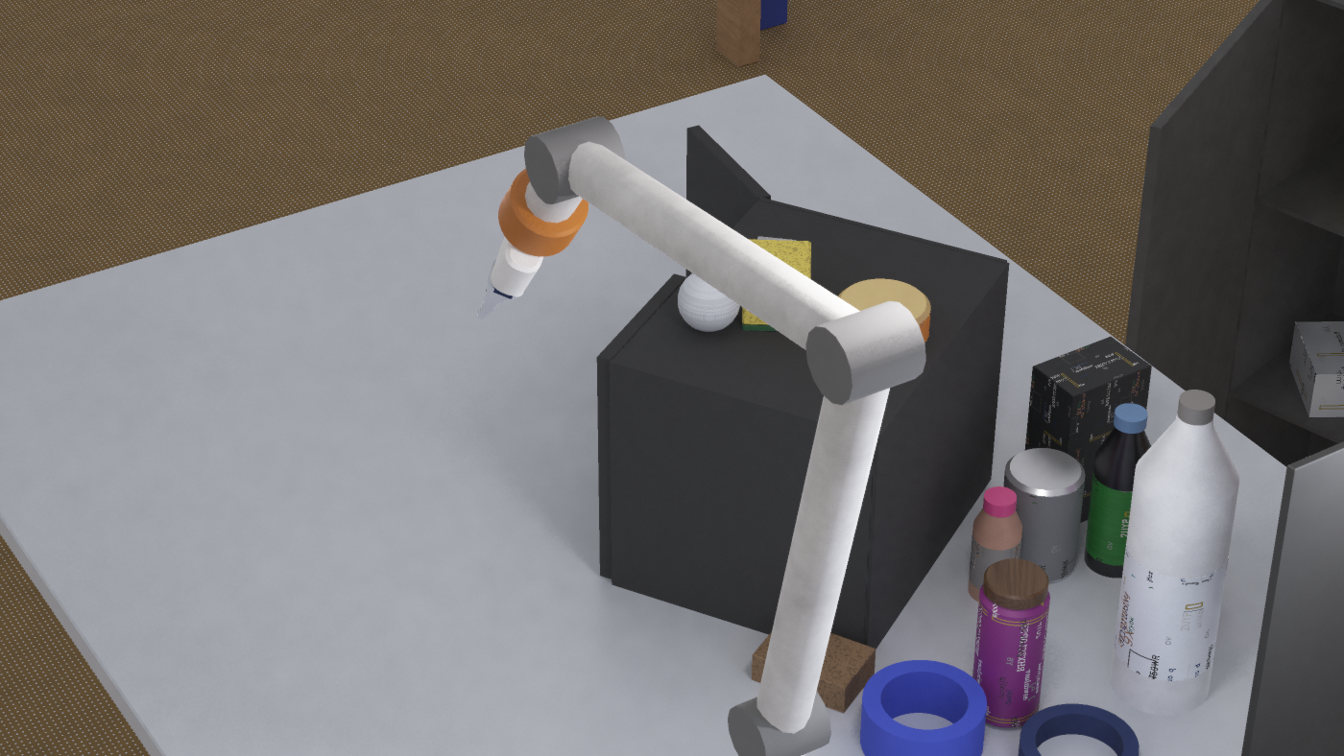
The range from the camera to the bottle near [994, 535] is 2.6 m.
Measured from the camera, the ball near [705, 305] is 2.5 m away.
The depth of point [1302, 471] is 2.0 m.
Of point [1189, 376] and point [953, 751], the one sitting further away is point [1189, 376].
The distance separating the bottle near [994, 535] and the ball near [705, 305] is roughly 0.3 m.
